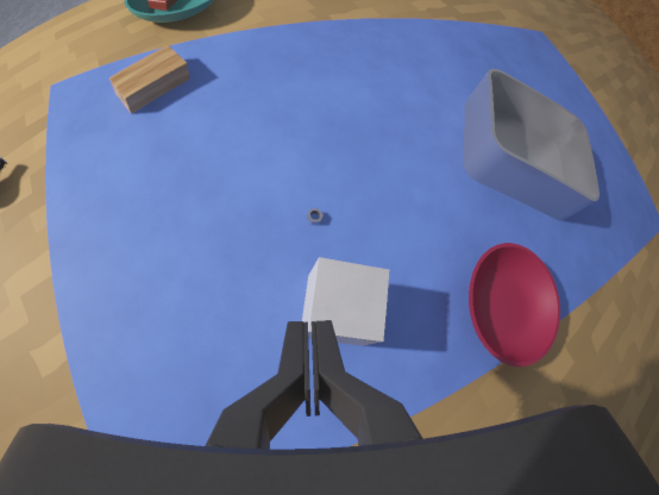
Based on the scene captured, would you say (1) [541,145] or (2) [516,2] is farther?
(2) [516,2]

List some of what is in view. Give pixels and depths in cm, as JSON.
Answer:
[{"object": "tray", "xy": [531, 139], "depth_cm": 31.8}, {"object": "bowl", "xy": [514, 305], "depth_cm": 24.8}, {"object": "cube", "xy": [347, 300], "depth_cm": 18.6}, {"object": "block", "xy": [150, 77], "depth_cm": 23.2}, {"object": "nut", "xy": [315, 212], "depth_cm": 24.1}]

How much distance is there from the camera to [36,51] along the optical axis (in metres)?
0.24

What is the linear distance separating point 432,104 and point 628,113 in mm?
454

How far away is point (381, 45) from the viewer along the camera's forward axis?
320 millimetres

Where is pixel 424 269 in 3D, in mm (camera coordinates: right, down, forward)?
(68, 16, 246)

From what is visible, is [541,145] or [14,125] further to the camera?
[541,145]

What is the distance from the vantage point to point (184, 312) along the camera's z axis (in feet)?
0.67

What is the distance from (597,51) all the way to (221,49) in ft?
2.31

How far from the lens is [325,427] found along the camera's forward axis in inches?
7.81

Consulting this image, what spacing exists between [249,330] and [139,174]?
0.14 metres

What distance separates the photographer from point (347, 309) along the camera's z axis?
0.18 m

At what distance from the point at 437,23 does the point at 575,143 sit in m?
0.22

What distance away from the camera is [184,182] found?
0.759ft

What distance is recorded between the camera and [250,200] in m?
0.24

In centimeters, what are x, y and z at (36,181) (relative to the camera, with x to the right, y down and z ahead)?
(-23.0, -5.2, 20.7)

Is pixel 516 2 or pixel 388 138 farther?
pixel 516 2

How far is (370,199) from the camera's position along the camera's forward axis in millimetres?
256
